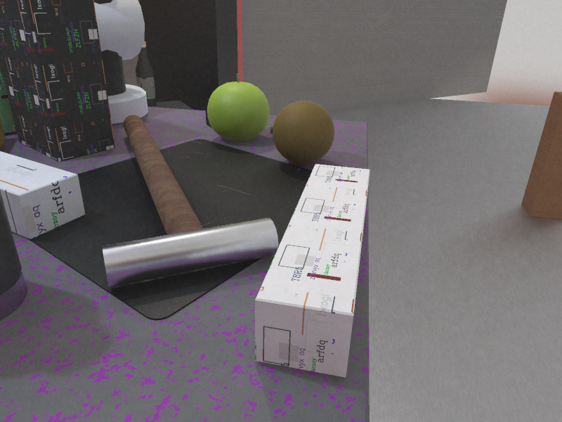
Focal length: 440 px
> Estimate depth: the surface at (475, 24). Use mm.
4565mm
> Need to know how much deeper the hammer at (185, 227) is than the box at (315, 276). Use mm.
72mm
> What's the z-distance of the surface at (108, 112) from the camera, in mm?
501mm
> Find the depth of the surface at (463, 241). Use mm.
1943mm
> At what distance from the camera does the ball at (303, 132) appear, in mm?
444mm
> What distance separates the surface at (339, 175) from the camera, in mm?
351mm
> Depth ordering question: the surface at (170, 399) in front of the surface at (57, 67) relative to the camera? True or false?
true
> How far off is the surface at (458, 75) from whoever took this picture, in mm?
4731mm
